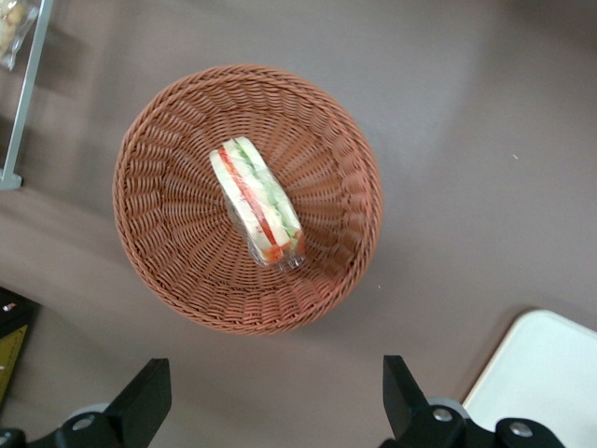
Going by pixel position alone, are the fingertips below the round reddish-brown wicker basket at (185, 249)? yes
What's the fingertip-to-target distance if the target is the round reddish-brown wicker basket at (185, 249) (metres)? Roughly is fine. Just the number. 0.32
